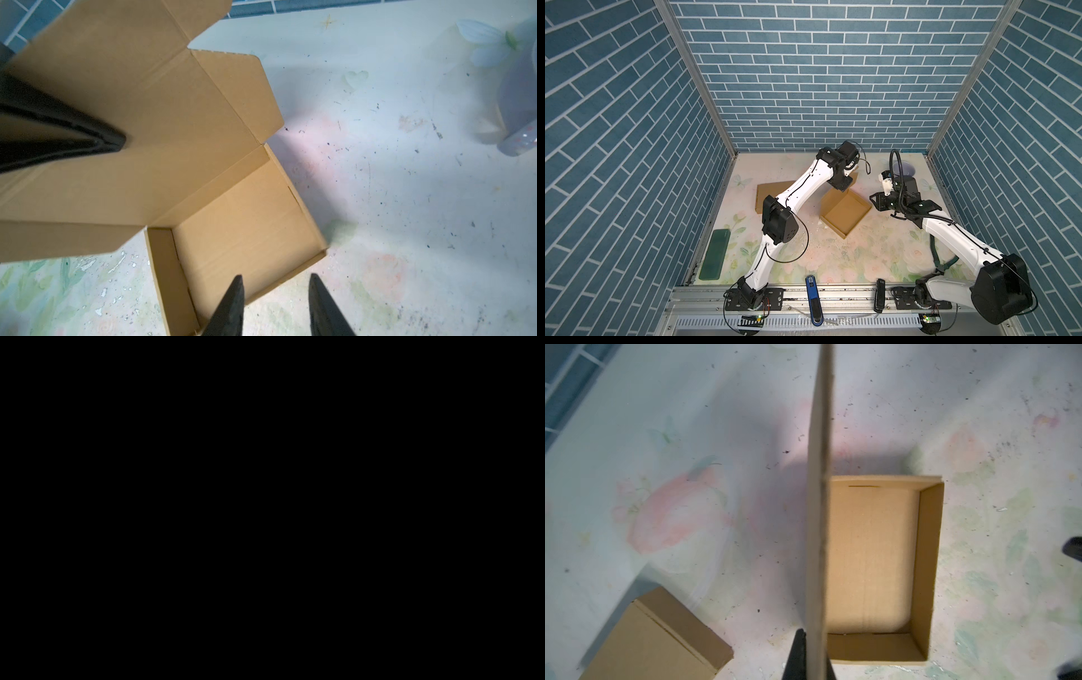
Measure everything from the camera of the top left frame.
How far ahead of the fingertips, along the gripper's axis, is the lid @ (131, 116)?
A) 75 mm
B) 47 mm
A
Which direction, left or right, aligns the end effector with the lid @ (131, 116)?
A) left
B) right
A
